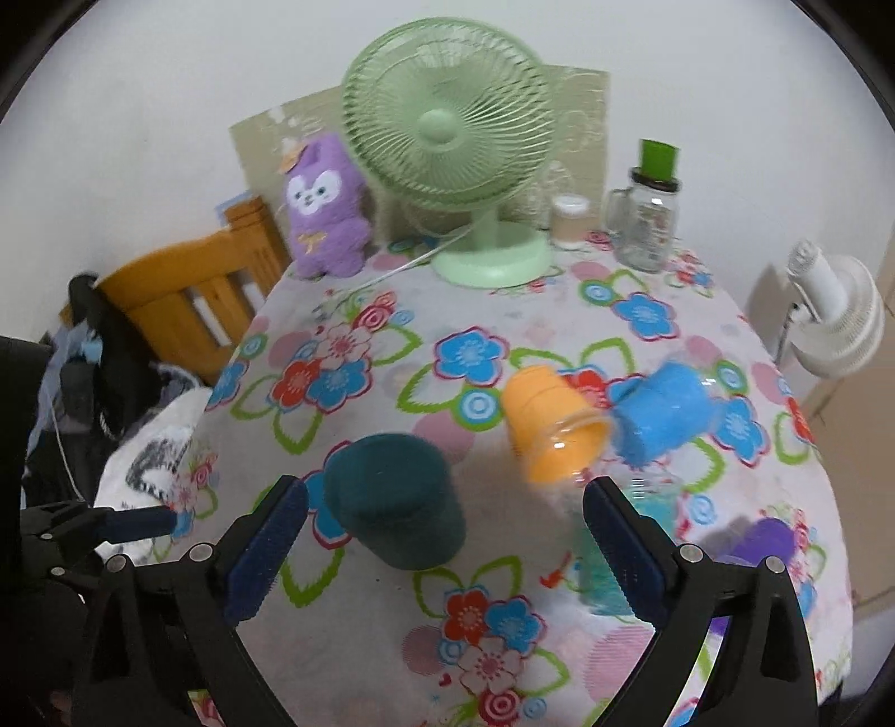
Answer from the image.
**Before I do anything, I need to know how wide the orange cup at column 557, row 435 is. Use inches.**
2.4 in

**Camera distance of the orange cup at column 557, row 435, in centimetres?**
20.3 cm

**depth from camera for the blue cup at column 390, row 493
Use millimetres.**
149 mm

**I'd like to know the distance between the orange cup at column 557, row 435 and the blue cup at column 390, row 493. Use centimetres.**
11.1 cm

